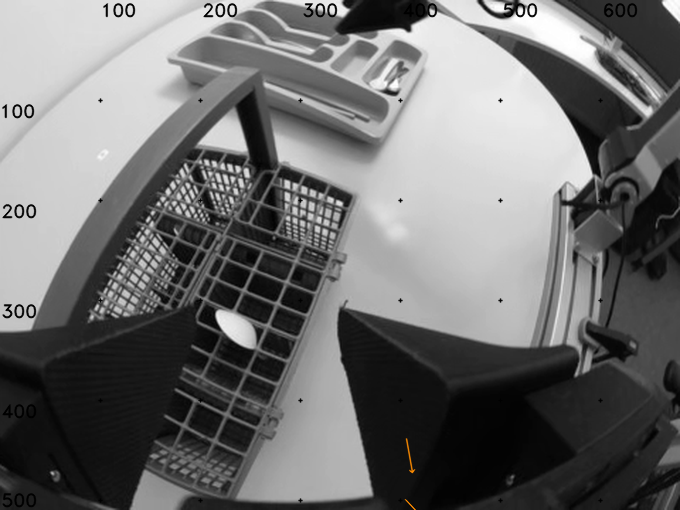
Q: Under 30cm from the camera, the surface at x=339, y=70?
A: no
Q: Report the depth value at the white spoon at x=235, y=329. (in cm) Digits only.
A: 15.2
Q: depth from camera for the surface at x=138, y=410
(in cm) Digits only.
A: 6.2
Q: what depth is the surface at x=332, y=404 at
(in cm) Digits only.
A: 27.1
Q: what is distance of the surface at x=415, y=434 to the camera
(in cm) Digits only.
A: 5.5
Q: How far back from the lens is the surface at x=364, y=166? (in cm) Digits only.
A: 38.7
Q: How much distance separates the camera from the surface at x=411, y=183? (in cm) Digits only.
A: 38.5
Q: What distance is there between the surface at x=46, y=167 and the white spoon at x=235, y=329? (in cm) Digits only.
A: 47.8
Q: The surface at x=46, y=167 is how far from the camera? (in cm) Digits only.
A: 33.4
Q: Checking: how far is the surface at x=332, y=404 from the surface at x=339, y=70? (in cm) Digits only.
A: 45.4
